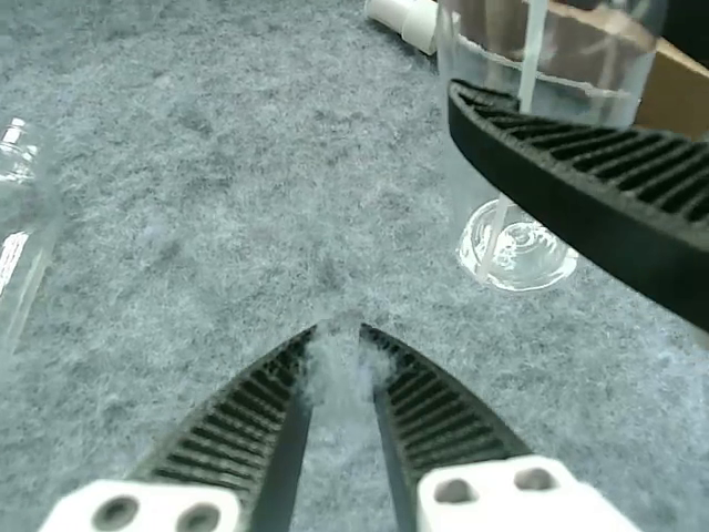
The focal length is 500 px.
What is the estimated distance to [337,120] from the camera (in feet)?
0.748

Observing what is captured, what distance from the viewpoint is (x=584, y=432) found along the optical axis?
7.30 inches

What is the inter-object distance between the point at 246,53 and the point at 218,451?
7.89 inches

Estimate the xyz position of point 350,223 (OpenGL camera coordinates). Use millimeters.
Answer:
(-1, 17, -207)

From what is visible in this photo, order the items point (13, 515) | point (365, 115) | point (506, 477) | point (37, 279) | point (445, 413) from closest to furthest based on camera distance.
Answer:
1. point (506, 477)
2. point (445, 413)
3. point (13, 515)
4. point (37, 279)
5. point (365, 115)

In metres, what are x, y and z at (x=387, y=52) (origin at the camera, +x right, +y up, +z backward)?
(0.017, 0.105, -0.250)

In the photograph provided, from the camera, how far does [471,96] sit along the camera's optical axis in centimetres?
10.5

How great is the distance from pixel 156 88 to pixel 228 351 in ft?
0.404

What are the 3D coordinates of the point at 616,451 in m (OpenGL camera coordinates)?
(0.096, -0.069, -0.184)

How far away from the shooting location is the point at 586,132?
0.088 m

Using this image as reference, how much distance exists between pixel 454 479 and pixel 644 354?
16.1 centimetres

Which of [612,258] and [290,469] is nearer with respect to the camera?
[612,258]

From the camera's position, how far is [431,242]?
0.687 feet

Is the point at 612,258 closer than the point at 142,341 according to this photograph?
Yes

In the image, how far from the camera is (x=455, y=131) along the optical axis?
0.107 meters

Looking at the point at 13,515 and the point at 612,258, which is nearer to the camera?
the point at 612,258

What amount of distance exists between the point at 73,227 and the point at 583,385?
20.2cm

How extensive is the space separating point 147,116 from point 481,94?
15.9 cm

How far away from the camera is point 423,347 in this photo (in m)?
0.190

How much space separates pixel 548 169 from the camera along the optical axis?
0.275 ft

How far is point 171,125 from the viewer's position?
0.699ft

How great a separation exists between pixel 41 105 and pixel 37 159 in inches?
1.05

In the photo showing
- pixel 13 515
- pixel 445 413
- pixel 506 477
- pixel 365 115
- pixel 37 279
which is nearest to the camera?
pixel 506 477
